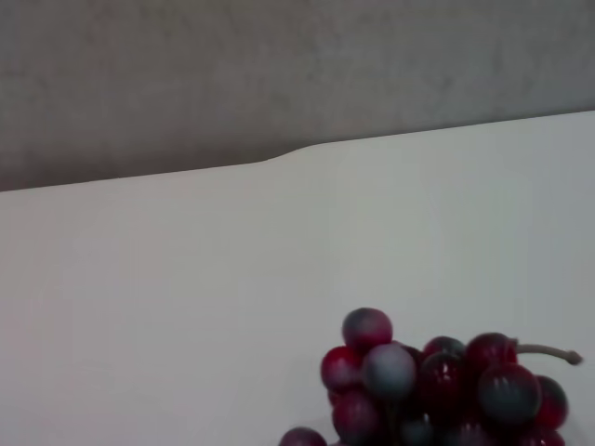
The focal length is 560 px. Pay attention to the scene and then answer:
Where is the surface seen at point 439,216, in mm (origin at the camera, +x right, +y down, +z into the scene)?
(94, -6, 389)

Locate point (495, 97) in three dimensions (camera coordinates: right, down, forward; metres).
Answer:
(0.168, -0.112, 0.497)

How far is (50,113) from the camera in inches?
20.89

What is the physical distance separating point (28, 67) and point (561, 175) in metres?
0.46

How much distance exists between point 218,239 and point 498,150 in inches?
9.22

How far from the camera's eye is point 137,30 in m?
0.48

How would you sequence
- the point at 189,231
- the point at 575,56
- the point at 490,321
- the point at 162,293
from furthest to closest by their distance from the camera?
the point at 575,56 → the point at 189,231 → the point at 162,293 → the point at 490,321

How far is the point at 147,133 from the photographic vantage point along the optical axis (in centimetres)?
53.6

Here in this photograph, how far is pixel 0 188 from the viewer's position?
1.896 feet

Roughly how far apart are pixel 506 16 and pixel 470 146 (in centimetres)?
10.7

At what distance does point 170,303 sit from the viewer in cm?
34.7

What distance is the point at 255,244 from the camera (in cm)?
39.2

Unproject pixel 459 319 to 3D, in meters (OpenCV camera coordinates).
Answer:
(0.083, 0.050, 0.300)

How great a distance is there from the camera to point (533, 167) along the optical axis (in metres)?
0.42

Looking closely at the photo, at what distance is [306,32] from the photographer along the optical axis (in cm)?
47.6

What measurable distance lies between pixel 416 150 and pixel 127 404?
308 mm

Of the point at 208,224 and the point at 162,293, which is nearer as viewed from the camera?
the point at 162,293

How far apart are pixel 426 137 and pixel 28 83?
361 millimetres

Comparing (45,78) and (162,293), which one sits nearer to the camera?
(162,293)

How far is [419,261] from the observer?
34.9cm

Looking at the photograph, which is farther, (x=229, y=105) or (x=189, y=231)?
(x=229, y=105)

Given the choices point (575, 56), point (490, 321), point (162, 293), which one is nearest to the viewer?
point (490, 321)
